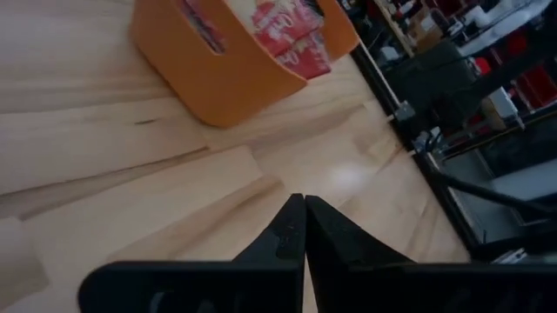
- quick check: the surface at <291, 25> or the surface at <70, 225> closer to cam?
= surface at <70, 225>
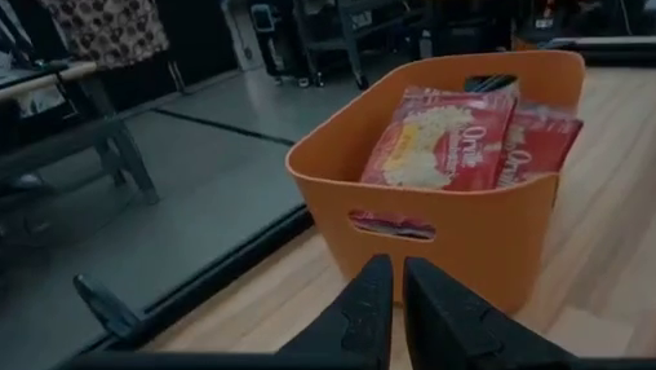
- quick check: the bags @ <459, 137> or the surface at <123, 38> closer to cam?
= bags @ <459, 137>
